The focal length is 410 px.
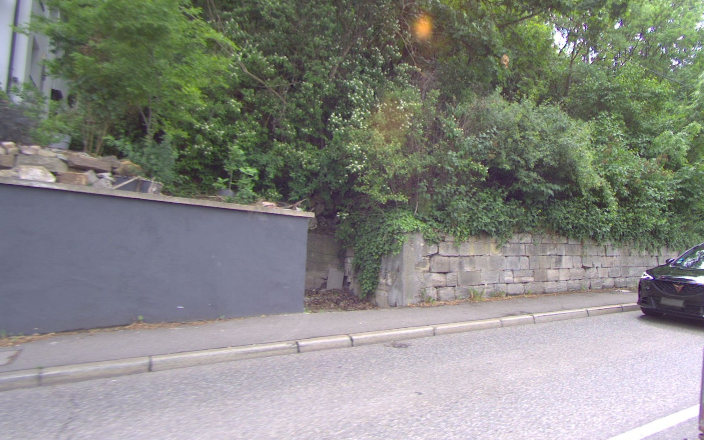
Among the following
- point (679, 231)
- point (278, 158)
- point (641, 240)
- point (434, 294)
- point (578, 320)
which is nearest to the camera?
point (578, 320)

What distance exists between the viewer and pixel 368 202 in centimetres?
878

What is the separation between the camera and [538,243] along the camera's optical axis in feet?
32.3

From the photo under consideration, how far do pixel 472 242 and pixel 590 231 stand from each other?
4.40 metres

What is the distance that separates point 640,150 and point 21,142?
15.8 meters

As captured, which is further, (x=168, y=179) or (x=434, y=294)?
(x=434, y=294)

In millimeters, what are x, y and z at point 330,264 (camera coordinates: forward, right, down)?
(10258, -515, 1067)

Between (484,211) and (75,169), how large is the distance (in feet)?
24.3

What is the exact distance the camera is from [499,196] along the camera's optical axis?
8983 mm

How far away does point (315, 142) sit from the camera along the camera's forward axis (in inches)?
409

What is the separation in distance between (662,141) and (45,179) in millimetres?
16424

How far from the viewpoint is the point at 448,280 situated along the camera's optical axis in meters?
8.32

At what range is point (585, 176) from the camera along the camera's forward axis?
29.8 feet

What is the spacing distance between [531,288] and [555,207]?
198cm

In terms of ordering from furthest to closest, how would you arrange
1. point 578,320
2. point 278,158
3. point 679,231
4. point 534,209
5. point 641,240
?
point 679,231
point 641,240
point 534,209
point 278,158
point 578,320

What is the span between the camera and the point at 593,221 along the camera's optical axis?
421 inches

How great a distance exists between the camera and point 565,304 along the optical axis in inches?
313

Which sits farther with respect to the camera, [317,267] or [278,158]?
[317,267]

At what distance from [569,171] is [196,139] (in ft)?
26.6

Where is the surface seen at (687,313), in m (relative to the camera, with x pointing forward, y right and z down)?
(7.76, 6.66, 1.79)

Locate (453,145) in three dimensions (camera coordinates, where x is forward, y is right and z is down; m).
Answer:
(8.62, 2.15, -1.50)

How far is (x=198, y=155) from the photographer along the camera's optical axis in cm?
910

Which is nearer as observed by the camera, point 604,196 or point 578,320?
point 578,320
